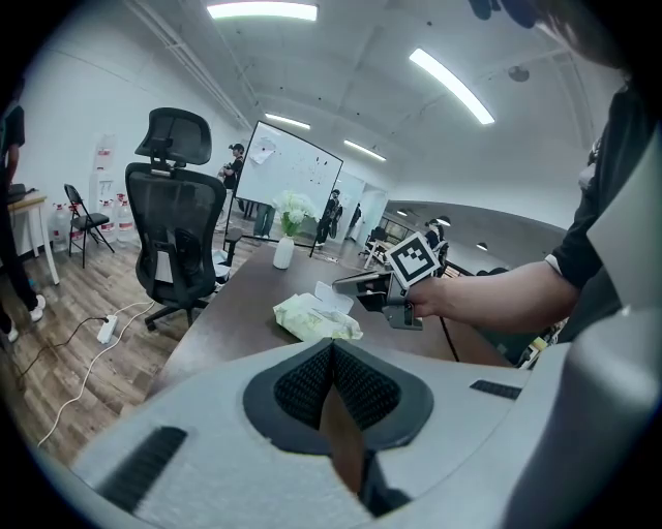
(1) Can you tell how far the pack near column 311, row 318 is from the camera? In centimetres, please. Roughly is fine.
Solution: 30 centimetres from the camera.
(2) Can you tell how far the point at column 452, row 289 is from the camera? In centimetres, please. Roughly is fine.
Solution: 22 centimetres from the camera.
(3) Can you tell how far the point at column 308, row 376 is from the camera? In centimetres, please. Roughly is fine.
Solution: 8 centimetres from the camera.
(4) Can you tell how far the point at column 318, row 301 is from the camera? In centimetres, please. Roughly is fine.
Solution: 37 centimetres from the camera.
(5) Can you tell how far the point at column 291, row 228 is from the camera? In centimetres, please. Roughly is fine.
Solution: 52 centimetres from the camera.
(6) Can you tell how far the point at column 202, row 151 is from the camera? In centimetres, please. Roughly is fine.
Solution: 40 centimetres from the camera.
